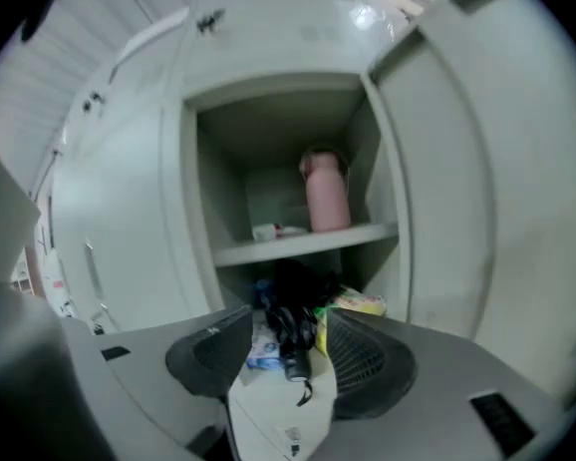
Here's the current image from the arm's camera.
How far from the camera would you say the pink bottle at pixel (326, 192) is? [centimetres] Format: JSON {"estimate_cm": 28.7}
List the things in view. Lockers, open door, shelf, pink bottle, small white item, black item, yellow packet, blue-and-white packet, gripper fingers.
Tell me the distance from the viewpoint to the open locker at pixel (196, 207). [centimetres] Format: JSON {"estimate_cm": 18.9}
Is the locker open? Yes, its door is open.
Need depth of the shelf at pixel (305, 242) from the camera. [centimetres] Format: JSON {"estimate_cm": 22.0}
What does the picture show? A gripper faces an open pale locker with a pink bottle on its shelf and a black item among colourful packets below.
